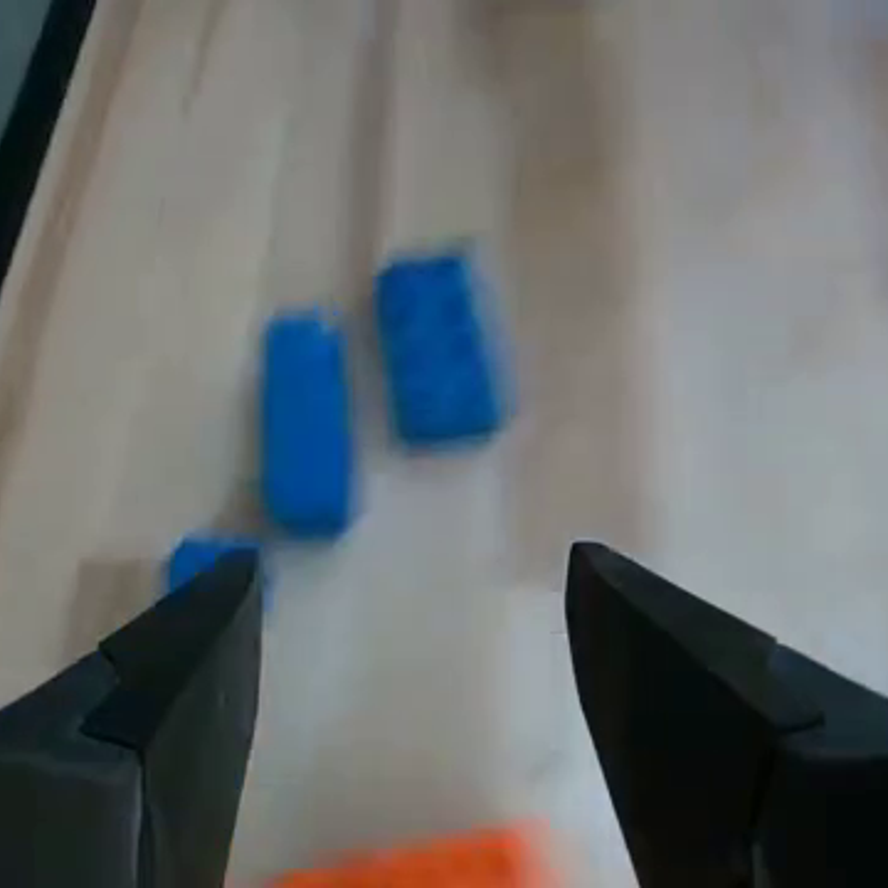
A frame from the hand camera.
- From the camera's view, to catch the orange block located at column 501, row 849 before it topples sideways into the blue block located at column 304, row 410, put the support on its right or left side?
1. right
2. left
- 2
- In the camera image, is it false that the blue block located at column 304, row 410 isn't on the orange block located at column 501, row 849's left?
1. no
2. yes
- 2
